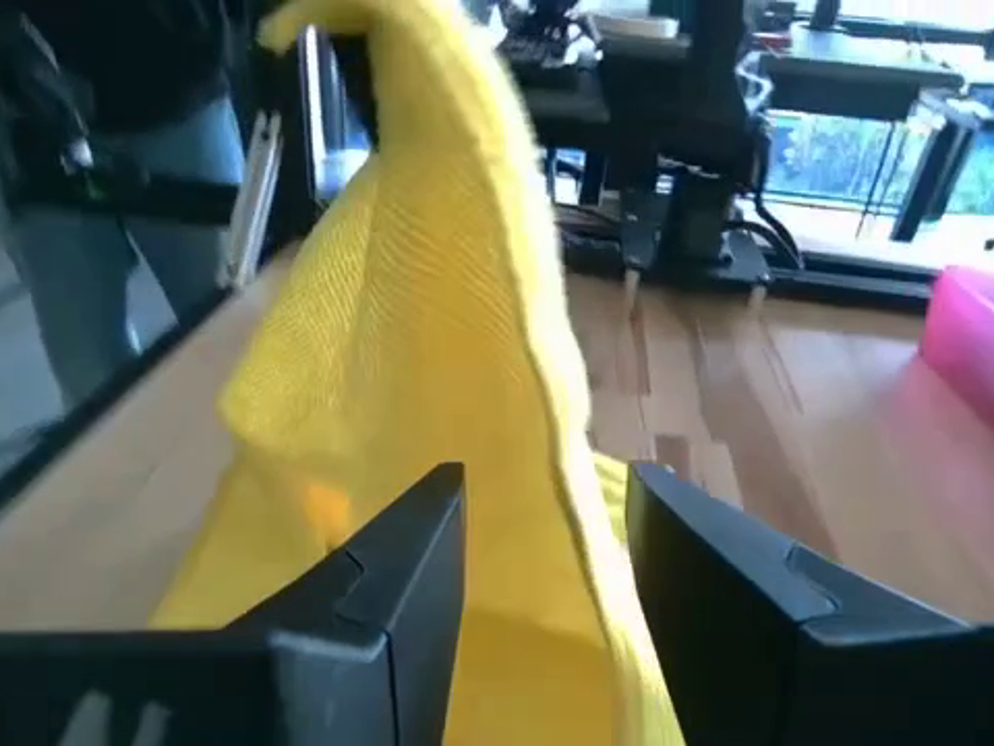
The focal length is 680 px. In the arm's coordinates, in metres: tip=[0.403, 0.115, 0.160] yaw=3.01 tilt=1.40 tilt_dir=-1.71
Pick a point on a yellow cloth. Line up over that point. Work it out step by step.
Yellow cloth: pixel (419, 270)
Spot straight below the gripper: below the picture
Gap right in the picture ≈ -0.028 m
Gap up in the picture ≈ 0.048 m
Picture right, in the arm's axes = (cos(yaw), sin(yaw)) = (cos(3.01), sin(3.01)) = (-0.991, 0.131)
Picture up, in the arm's axes = (-sin(yaw), cos(yaw)) = (-0.131, -0.991)
Move = gap right × picture right + gap up × picture up = -0.028 × (-0.991, 0.131) + 0.048 × (-0.131, -0.991) = (0.021, -0.051) m
Goal = tip + move = (0.403, 0.115) + (0.021, -0.051) = (0.424, 0.064) m
Distance to move = √(0.021² + (-0.051)²) = 0.055 m
Already lined up (within 0.02 m)? 0.055 ≥ 0.02, so no
